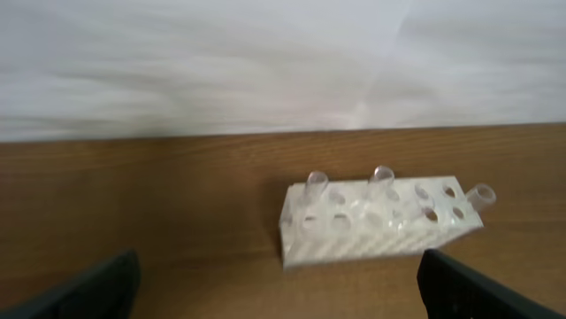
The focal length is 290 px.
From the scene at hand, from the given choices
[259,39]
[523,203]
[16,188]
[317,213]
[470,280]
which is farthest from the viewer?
[523,203]

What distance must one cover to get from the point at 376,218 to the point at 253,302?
5.92 inches

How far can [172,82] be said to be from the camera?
323mm

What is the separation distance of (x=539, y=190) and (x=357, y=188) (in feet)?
1.087

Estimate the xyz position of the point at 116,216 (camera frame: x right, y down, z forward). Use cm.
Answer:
(-18.4, 6.4, 32.7)

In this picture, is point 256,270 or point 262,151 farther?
point 262,151

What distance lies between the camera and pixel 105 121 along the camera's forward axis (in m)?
0.360

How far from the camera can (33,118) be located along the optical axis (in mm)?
339

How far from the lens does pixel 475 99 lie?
1.375ft

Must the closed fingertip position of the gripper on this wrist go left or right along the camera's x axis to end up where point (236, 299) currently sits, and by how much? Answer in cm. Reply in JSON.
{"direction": "left", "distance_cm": 4.1}

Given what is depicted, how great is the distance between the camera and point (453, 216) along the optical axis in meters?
0.270

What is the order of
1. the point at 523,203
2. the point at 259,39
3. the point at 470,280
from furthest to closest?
the point at 523,203 > the point at 259,39 > the point at 470,280

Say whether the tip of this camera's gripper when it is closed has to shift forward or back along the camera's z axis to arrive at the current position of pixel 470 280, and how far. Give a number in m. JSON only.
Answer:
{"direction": "back", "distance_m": 0.024}

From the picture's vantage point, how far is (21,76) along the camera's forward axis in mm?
289

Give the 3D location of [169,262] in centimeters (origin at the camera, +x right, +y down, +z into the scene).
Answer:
(-11.5, 10.9, 30.5)

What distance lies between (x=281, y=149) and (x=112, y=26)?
0.238 m

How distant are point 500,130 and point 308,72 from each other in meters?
0.363

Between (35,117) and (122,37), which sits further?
(35,117)

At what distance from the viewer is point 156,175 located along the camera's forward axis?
361 millimetres

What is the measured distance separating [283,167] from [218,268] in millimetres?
151

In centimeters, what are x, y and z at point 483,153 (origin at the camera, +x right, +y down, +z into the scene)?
(31.8, -1.0, 43.7)

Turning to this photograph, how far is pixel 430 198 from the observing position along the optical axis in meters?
0.275

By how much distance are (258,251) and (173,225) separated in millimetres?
102

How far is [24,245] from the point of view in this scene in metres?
0.300

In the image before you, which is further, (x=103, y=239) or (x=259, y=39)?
(x=103, y=239)

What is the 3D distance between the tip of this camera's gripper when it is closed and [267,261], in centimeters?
23.2

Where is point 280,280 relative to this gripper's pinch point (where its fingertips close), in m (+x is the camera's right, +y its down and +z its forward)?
(0.004, 0.093, 0.210)
